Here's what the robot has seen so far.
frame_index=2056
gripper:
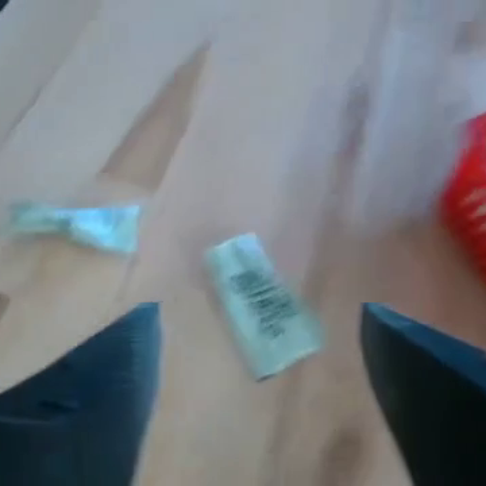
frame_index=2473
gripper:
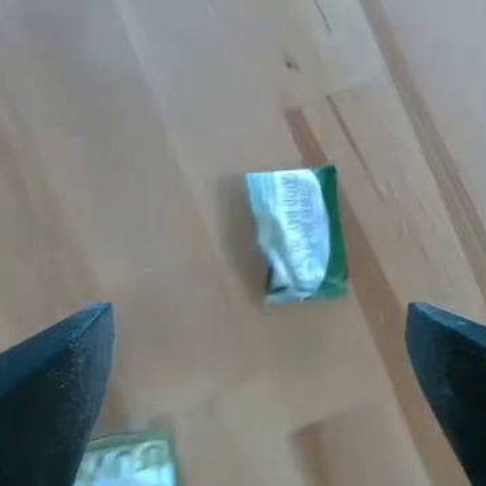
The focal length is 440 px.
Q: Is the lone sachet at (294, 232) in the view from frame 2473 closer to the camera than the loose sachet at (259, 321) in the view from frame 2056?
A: yes
